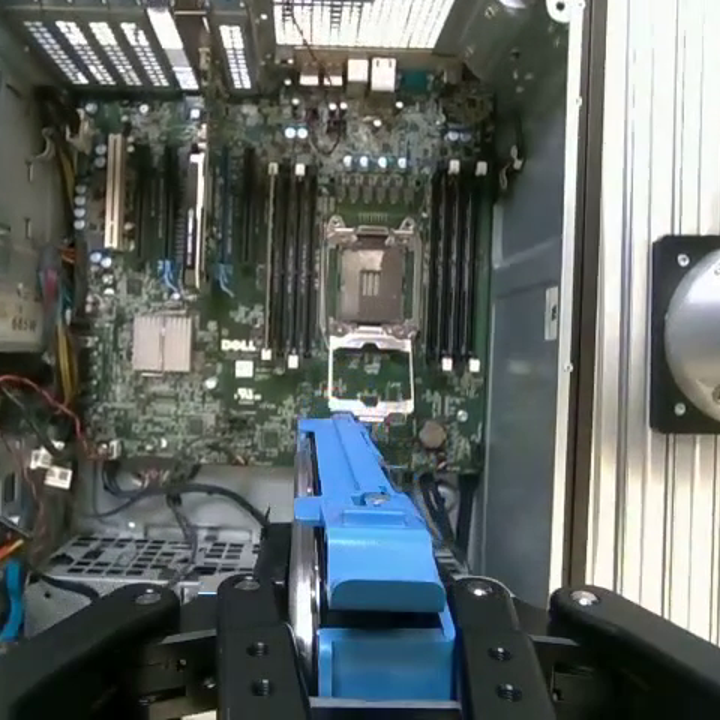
Input: Is the width of the motherboard seen at (288, 246) above 7 inches? (Y/N)
Output: Y
